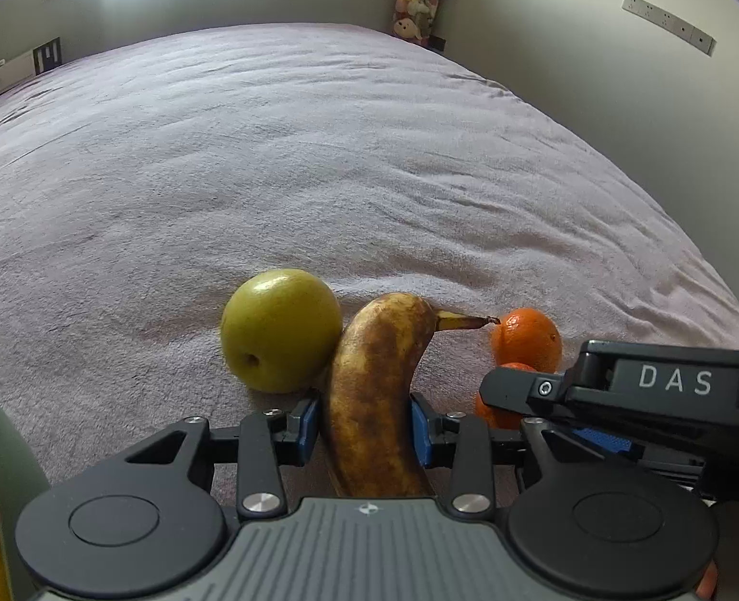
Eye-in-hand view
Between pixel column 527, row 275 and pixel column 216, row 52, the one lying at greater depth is pixel column 216, row 52.
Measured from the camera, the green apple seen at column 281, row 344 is 15.3 cm away.
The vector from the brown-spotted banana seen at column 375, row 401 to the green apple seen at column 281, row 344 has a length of 5.2 cm.
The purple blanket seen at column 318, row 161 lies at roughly 32.6 cm from the camera.
